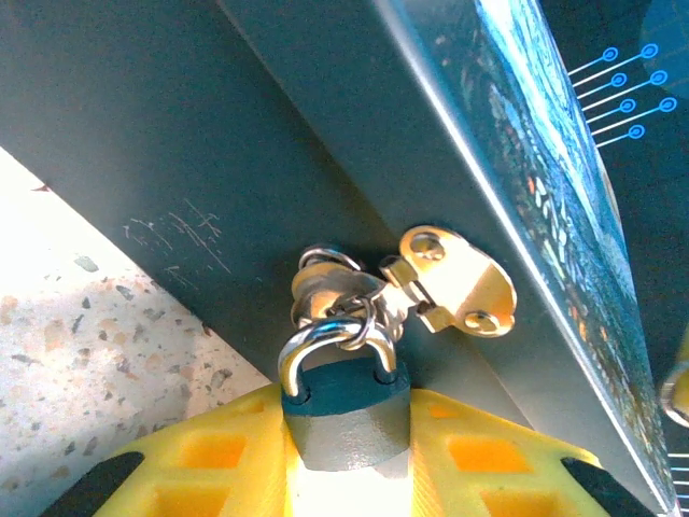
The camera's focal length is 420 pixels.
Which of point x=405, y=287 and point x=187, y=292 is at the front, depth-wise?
point x=405, y=287
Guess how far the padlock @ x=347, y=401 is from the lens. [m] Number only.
0.074
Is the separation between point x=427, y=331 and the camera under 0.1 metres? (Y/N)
Y
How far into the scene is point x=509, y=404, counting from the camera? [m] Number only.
0.081
